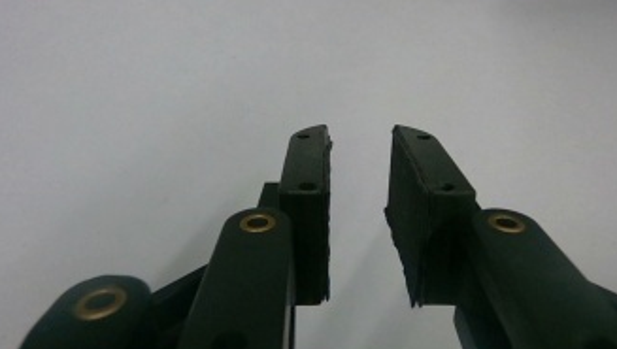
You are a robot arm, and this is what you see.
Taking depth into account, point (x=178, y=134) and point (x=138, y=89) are 2.8 cm apart.
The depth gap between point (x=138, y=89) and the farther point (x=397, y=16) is 3.7 cm.
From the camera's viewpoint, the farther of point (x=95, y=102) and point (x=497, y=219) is point (x=95, y=102).
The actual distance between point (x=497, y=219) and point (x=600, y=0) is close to 24.2 cm.
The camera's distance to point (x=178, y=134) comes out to 16.6 cm.
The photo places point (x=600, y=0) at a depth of 23.5 cm.
